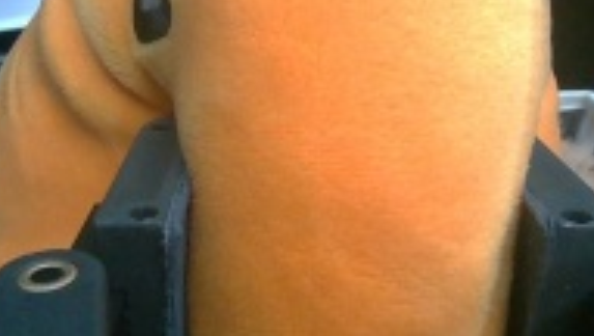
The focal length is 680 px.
[INFO] point (331, 104) z distance from camera: 8 centimeters
[INFO] distance from camera to point (412, 26): 8 centimeters
[INFO] lens-to-point (492, 213) distance: 8 centimeters
[INFO] sensor-to-point (583, 70) distance: 163 centimeters
